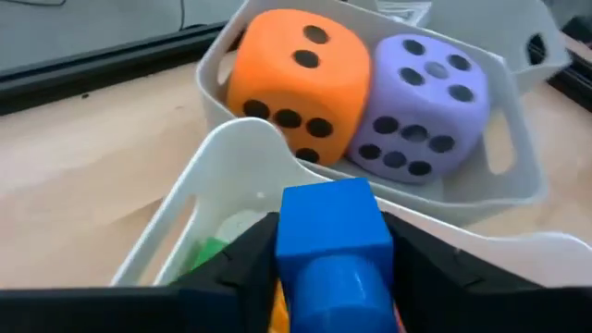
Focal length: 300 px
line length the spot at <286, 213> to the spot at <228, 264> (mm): 30
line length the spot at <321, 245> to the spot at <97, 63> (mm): 233
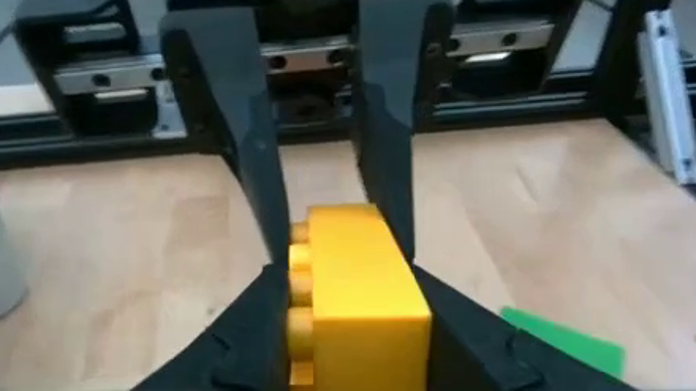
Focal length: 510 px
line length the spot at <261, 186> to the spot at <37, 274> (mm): 303
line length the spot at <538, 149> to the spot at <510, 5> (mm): 325
